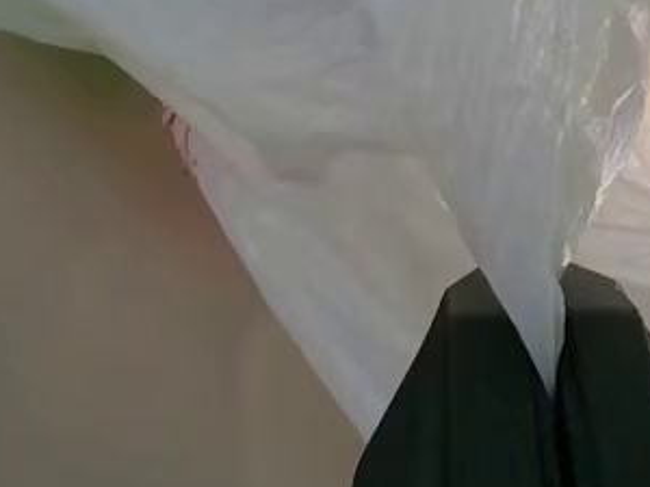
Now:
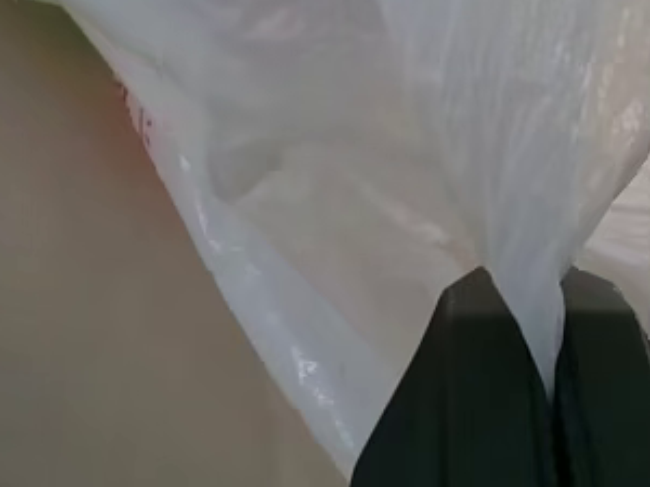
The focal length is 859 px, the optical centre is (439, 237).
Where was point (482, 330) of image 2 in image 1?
on the gripper
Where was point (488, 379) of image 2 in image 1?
on the gripper
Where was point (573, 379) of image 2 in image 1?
on the gripper
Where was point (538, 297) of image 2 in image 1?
on the gripper
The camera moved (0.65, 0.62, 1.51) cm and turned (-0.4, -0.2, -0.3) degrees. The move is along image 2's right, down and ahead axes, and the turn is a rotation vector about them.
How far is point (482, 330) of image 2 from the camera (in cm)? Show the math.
In image 1: it moves with the camera, so can't triangulate
Depth ≈ 7.6 cm
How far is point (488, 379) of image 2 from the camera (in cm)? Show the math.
In image 1: it moves with the camera, so can't triangulate
Depth ≈ 7.1 cm
